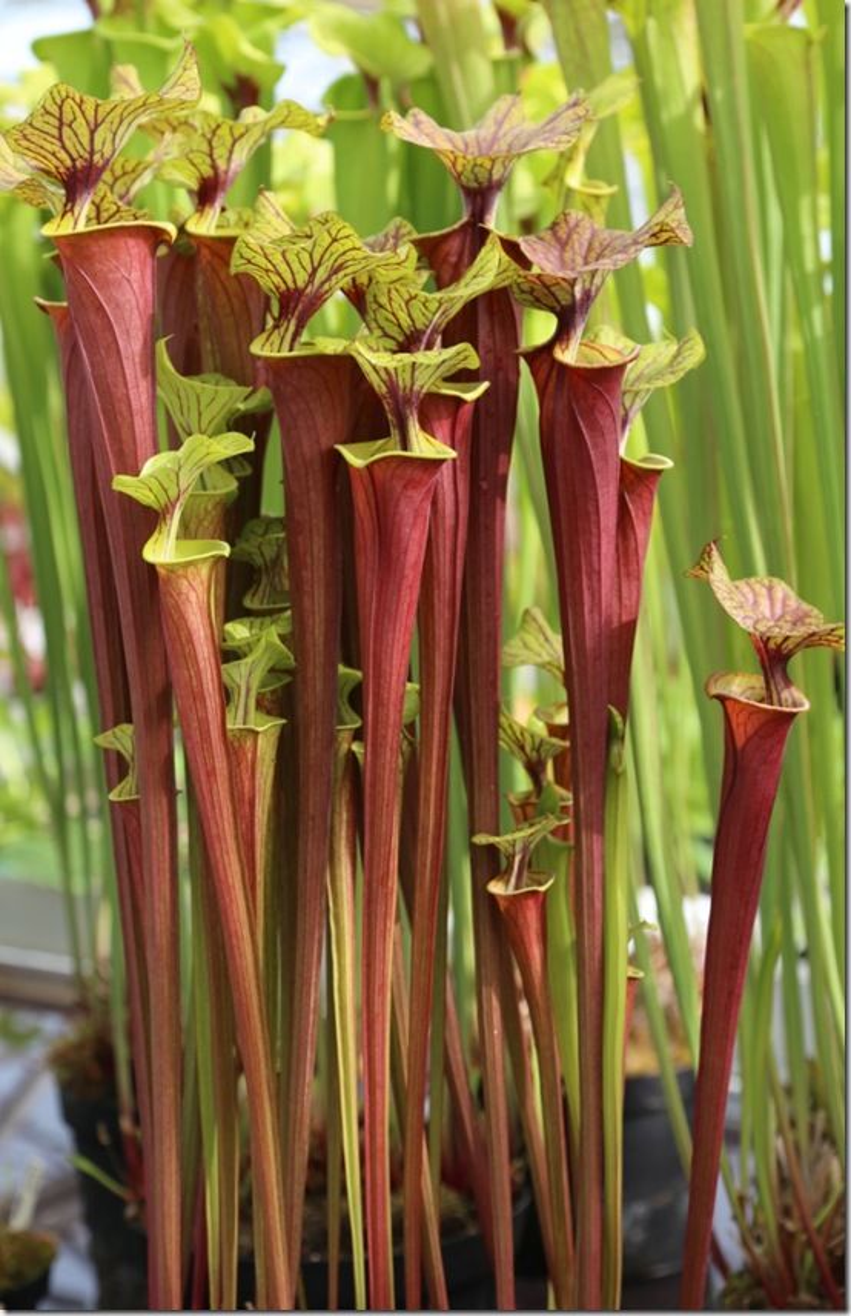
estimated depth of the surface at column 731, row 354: 940 millimeters
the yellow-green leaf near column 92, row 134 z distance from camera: 733 millimeters
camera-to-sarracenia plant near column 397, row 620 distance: 764 millimeters
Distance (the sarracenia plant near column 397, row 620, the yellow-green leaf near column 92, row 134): 217 millimeters
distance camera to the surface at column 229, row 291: 825 millimeters
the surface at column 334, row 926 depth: 833 millimeters
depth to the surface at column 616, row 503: 785 millimeters
